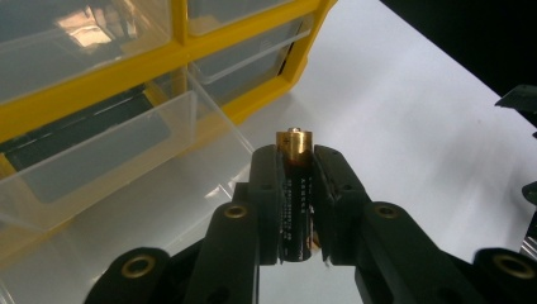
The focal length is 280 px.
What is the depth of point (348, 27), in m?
0.403
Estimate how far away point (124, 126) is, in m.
0.147
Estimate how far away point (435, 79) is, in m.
0.398
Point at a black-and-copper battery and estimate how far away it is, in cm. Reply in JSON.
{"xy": [293, 141], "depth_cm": 9.4}
